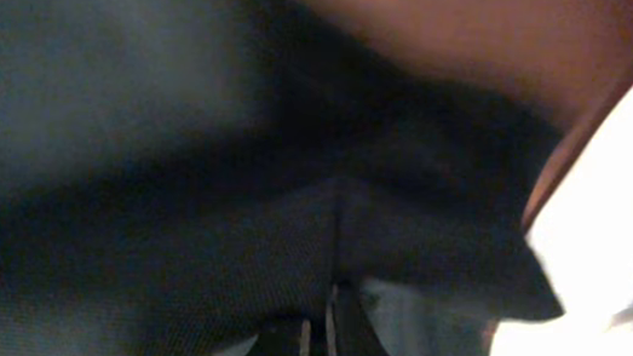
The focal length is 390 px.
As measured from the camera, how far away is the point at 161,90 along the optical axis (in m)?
0.133

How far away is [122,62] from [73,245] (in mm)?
64

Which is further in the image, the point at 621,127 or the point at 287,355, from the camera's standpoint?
the point at 621,127

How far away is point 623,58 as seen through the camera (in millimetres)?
144

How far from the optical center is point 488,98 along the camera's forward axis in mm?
143

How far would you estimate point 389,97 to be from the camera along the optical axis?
5.55 inches

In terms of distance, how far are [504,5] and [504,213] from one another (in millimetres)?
77

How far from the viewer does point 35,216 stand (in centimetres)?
13.5

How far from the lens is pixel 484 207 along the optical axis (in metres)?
0.150

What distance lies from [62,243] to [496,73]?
0.535ft

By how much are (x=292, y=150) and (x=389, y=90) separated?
0.041m

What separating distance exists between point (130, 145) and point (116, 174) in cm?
1.1

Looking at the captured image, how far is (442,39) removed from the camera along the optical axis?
0.137m

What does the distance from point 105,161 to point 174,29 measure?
5.1cm

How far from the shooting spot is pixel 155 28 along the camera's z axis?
12.7 cm

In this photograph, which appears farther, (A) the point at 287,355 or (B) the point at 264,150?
(B) the point at 264,150

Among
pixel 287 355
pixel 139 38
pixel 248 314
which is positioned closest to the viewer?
pixel 287 355

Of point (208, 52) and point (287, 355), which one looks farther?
point (208, 52)

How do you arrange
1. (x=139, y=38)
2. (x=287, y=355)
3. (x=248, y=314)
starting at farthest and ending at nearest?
(x=139, y=38) → (x=248, y=314) → (x=287, y=355)

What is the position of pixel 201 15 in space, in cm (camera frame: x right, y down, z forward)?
(-3.8, -5.4, 12.8)

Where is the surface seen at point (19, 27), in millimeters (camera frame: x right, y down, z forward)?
(-96, -49, 124)

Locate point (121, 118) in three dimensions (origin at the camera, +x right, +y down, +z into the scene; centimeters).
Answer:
(-6.7, -2.1, 13.4)

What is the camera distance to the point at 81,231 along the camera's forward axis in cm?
13.4
